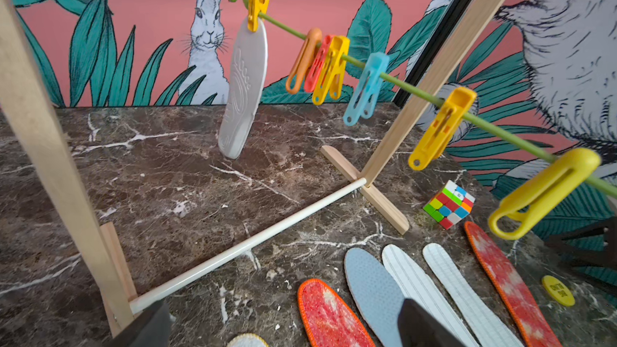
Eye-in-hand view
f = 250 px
> If you faced the camera, which of your ears, left or right, would be nearer to the white striped fabric insole at (417, 286)?
A: left B: right
A: left
> Would nudging the camera leftward bring the white striped fabric insole at (417, 286) closer to the middle of the view?
A: no B: yes
A: no
> To centre the yellow peg at (541, 193) in the shot, which way should the camera pan, right or left?
A: left B: right
B: right
